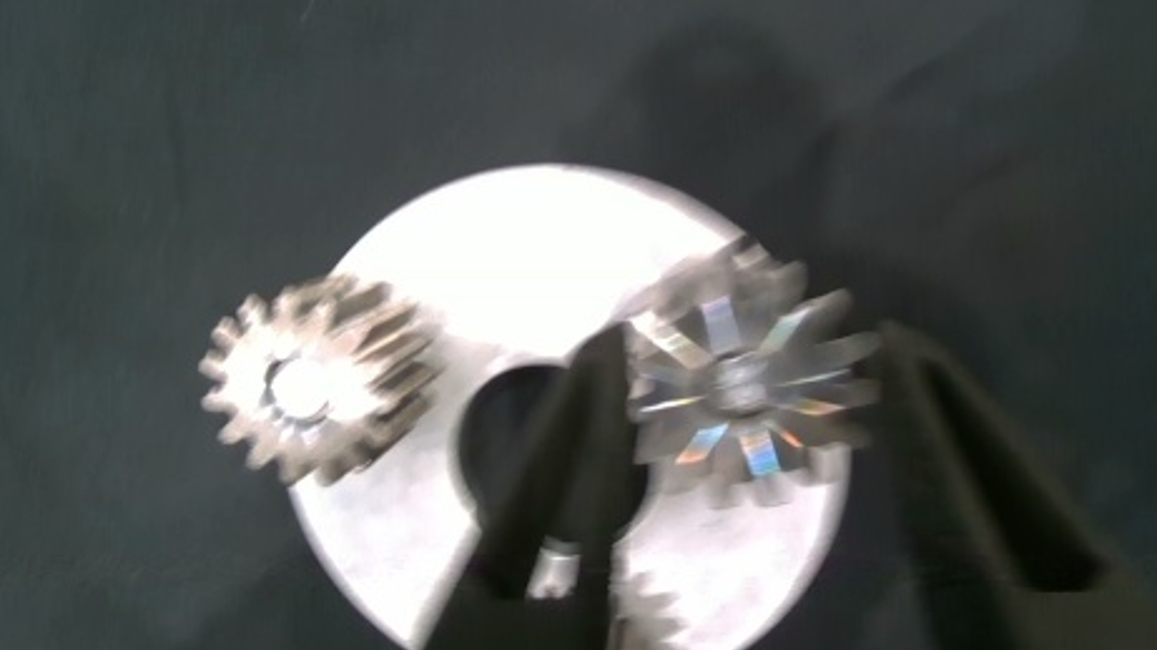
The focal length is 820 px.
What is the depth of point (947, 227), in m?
0.181
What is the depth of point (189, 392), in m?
0.207
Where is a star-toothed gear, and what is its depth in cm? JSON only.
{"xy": [322, 375], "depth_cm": 17.3}
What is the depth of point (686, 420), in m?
0.133
